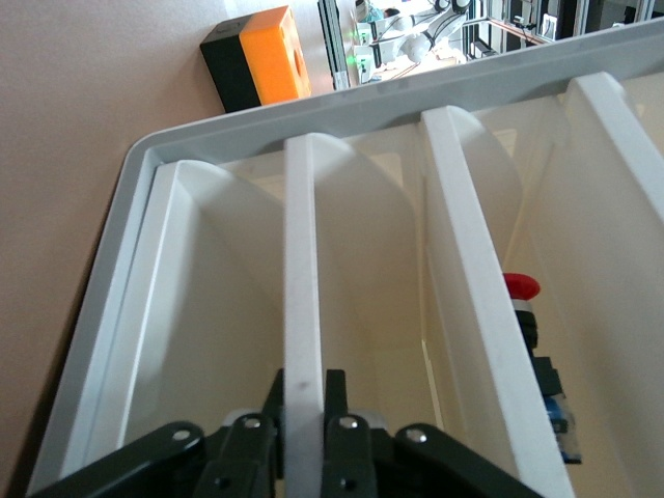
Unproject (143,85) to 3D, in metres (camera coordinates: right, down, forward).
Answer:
(-0.107, -0.094, 0.224)

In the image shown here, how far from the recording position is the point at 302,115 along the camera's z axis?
0.192m

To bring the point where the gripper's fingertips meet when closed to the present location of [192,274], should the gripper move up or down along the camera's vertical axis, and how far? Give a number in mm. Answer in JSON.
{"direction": "up", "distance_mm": 52}

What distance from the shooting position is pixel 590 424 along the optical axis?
20.2cm

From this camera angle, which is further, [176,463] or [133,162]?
[133,162]

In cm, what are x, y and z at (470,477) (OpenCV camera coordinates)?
(3.2, 5.3, 9.4)

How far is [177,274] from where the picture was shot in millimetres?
184

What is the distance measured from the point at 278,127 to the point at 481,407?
0.151 meters

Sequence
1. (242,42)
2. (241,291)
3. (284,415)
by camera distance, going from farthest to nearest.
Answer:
(242,42)
(241,291)
(284,415)

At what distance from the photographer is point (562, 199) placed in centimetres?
20.4

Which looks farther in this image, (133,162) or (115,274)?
(133,162)

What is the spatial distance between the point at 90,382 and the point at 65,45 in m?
0.141

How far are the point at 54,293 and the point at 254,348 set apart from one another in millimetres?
134

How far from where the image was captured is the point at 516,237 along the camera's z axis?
0.894ft

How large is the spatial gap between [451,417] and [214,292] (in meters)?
0.151

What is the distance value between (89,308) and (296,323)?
82 mm

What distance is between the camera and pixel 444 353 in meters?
0.231

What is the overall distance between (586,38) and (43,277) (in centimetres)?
24.5

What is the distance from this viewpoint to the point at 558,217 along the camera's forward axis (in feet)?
0.697

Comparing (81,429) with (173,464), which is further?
(81,429)

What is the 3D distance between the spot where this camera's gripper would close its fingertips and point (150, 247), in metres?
0.095

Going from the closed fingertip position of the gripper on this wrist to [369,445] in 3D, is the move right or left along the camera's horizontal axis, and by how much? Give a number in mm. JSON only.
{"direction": "right", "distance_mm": 20}

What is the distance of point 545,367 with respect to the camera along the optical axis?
161 millimetres

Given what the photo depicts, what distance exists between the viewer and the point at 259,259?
0.269 m

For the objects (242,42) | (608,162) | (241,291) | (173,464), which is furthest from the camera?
(242,42)

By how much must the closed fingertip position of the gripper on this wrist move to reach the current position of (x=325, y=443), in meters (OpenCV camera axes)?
(0.007, -0.007, -0.048)

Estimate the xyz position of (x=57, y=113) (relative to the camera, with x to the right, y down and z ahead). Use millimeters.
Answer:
(-113, -57, 162)
